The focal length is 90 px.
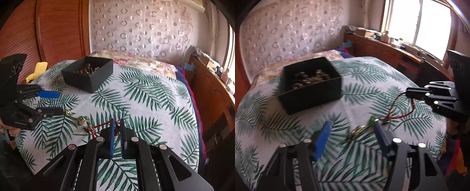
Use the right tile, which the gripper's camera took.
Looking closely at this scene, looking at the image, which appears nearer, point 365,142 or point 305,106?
point 365,142

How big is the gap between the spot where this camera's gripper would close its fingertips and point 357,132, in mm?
32

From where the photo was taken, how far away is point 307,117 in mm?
158

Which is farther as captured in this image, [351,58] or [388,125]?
[351,58]

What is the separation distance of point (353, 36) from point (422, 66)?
1622mm

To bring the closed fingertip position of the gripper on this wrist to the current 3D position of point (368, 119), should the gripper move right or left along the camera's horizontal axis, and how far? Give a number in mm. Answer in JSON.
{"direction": "right", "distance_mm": 32}

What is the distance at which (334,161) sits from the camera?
112 mm

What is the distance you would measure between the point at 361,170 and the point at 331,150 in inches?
2.21

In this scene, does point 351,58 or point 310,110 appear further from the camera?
point 351,58

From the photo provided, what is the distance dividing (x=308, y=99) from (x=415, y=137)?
234mm

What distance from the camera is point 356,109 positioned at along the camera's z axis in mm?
186

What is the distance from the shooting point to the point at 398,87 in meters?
0.268

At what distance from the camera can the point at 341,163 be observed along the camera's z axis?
11.1cm

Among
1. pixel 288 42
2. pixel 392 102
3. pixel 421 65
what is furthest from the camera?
pixel 288 42

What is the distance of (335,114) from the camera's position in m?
0.172

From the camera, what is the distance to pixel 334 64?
32.4 cm

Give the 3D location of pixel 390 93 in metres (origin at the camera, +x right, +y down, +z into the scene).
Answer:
(0.108, -0.020, 0.240)

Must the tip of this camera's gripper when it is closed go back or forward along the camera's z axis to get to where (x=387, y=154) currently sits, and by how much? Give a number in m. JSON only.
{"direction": "back", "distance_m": 0.068}

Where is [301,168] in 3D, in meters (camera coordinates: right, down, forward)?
(-0.034, 0.046, 0.040)

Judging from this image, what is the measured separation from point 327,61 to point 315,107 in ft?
0.407

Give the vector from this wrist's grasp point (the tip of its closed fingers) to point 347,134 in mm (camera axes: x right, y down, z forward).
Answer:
(-8, 24, 17)

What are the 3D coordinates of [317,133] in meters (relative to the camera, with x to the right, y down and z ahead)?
(-0.037, 0.036, 0.088)

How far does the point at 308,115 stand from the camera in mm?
161

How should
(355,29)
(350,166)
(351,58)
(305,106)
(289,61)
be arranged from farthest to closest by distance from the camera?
(355,29), (289,61), (351,58), (305,106), (350,166)

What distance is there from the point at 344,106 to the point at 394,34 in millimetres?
2007

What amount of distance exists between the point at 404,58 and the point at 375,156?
1315 mm

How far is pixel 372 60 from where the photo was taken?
0.396 m
